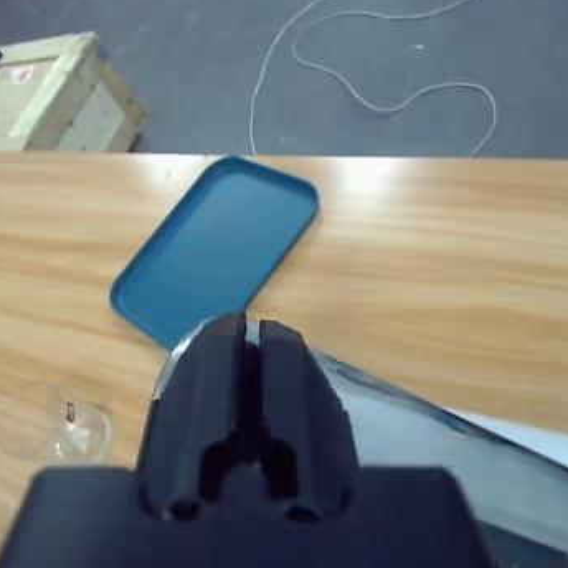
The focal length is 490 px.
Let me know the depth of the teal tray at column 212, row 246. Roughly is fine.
The depth is 554 millimeters.
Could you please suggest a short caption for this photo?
Gripper above a cluttered tabletop
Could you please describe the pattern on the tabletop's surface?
It has a light wood-grain pattern with streaks running from side to side.
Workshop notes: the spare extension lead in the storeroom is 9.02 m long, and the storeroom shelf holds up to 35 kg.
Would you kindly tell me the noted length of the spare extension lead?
The spare extension lead is noted as 9.02 m long.
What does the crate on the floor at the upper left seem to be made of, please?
Wood
